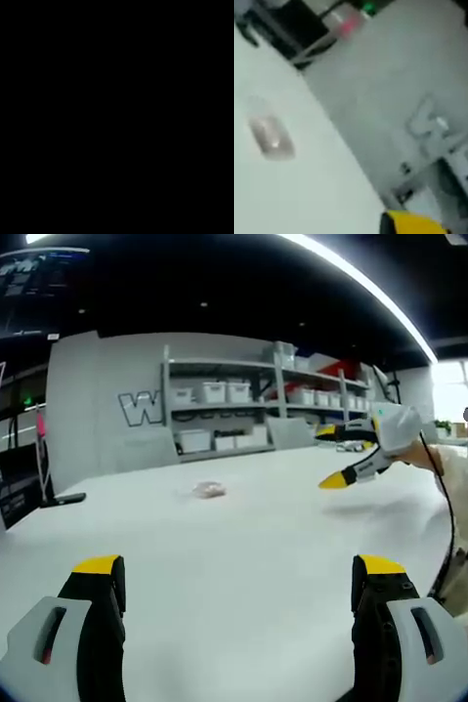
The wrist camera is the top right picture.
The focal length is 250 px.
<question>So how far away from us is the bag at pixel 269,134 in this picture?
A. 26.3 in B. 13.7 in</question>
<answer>B. 13.7 in</answer>
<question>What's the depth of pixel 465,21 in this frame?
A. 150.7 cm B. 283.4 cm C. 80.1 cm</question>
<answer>B. 283.4 cm</answer>
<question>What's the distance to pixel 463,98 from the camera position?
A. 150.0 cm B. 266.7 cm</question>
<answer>B. 266.7 cm</answer>
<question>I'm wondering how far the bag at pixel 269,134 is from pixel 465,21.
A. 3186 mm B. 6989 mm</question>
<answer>A. 3186 mm</answer>
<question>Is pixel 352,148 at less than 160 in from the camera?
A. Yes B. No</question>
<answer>A. Yes</answer>
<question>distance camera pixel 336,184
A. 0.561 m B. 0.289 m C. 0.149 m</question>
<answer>A. 0.561 m</answer>
